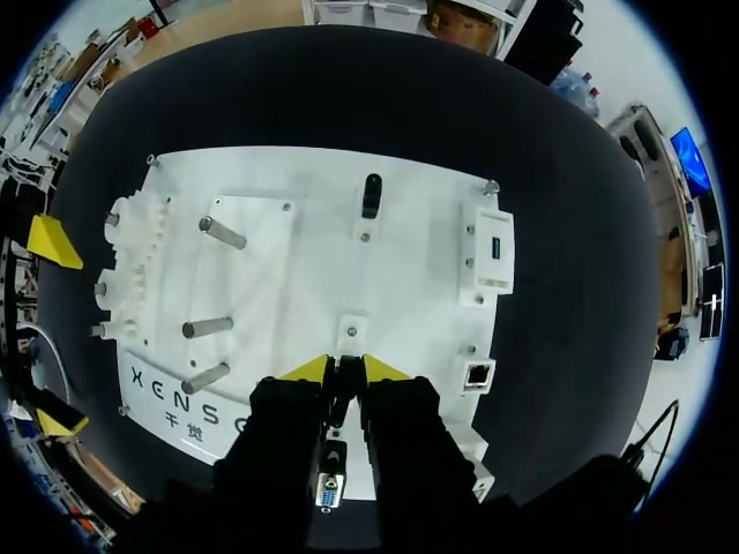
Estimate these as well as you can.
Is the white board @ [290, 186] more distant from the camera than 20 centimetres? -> No.
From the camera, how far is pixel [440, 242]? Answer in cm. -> 14.1 centimetres.
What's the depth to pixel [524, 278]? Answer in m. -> 0.148 metres.
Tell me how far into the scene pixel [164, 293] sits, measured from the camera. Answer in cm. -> 13.5 centimetres.
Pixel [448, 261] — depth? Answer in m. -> 0.140 metres.
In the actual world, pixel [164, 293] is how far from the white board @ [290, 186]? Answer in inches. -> 4.7 inches.
